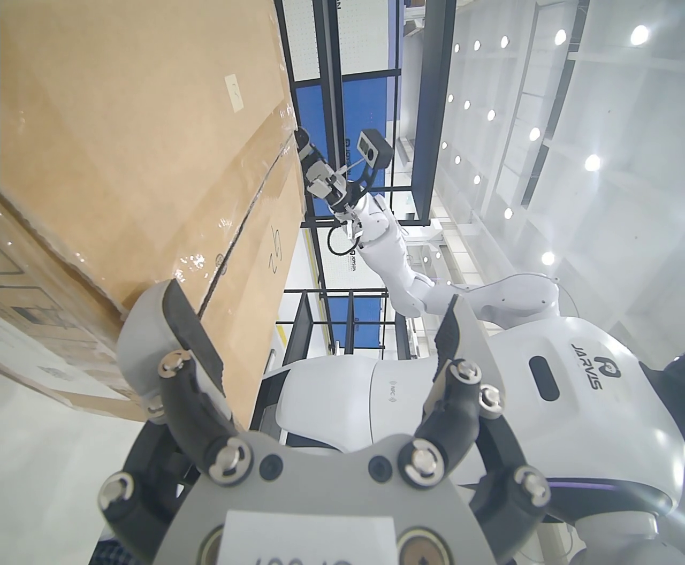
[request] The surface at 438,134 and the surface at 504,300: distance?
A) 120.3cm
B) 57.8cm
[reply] B
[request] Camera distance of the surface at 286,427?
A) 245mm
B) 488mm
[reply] B
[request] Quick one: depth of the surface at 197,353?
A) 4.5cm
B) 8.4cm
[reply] B
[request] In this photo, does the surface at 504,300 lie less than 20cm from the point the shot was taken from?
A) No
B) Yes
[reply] A
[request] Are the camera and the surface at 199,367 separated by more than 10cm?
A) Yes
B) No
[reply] B
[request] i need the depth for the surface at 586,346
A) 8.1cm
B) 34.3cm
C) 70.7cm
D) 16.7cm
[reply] B
